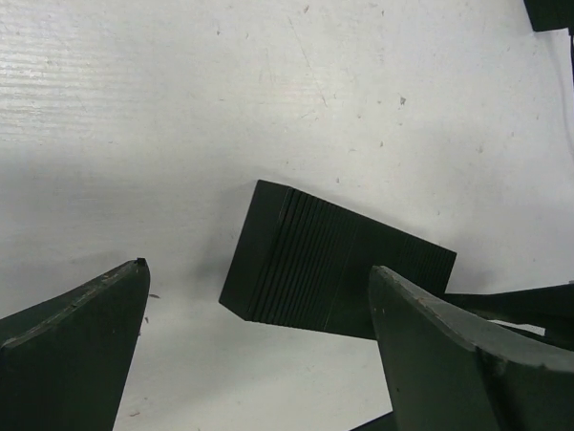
The nearer to the camera, of the point at <81, 10> and the point at <521, 289>, is the point at <81, 10>.
Measured point to point, the point at <521, 289> and the point at <273, 250> are 30.1 centimetres apart.
Depth-wise, the point at <384, 99> exceeds the point at <276, 86> by 4.3 centimetres.
Along the camera's viewing axis, the point at <273, 250> is 19.1 centimetres out.
Between the point at <349, 268> and the point at <396, 218>, the object deeper in the scene is the point at <396, 218>.
As the crow flies, the point at <384, 99> to the point at <349, 268> is 10.5 centimetres.
